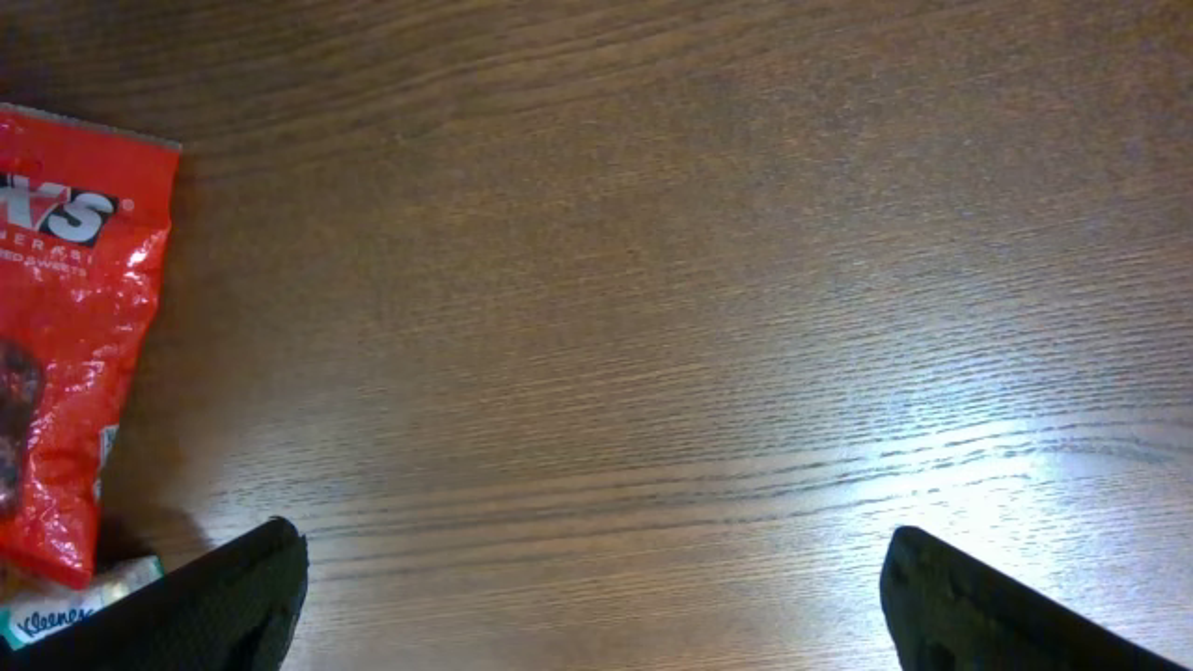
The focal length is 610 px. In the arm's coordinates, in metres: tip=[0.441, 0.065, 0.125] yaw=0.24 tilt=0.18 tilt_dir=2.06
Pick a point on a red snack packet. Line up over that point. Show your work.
Red snack packet: at (84, 174)
Spot straight below the gripper: (608, 337)
Offset right in the picture ≈ -0.179 m
Offset up in the picture ≈ 0.057 m
Picture right, in the arm's axes = (cos(yaw), sin(yaw)) = (cos(0.24), sin(0.24)) = (0.971, 0.238)
Picture up, in the arm's axes = (-sin(yaw), cos(yaw)) = (-0.238, 0.971)
Move = offset right * picture right + offset up * picture up = -0.179 * (0.971, 0.238) + 0.057 * (-0.238, 0.971) = (-0.187, 0.013) m
New position = tip + move = (0.441, 0.065) + (-0.187, 0.013) = (0.254, 0.078) m
Length of the move = sqrt((-0.187)^2 + 0.013^2) = 0.187 m
Lined up to begin with (within 0.02 m)? 0.187 >= 0.02, so no
